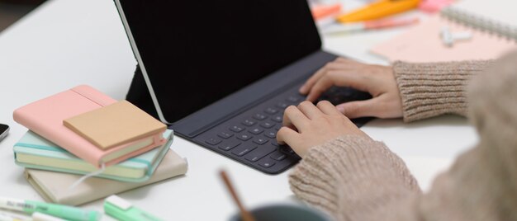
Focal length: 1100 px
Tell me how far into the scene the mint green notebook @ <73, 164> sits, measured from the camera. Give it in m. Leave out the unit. 1.205
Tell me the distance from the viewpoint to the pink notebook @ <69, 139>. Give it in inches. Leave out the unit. 47.4
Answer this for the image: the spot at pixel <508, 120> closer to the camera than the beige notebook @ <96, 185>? yep
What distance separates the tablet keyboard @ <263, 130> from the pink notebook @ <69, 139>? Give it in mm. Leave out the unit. 253
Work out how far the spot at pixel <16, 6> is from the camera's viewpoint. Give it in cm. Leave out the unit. 145.6
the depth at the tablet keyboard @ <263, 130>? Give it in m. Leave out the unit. 1.343
